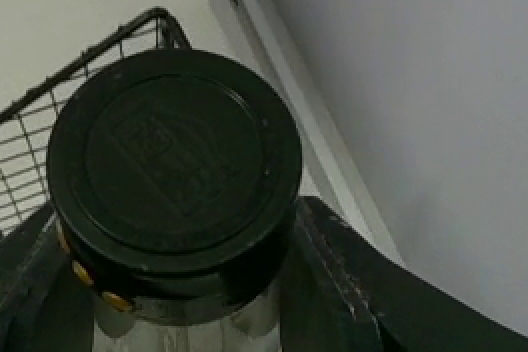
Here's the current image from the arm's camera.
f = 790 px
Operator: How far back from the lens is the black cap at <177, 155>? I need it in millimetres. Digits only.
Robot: 95
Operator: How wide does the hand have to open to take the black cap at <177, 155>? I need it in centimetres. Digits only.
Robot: 3.0
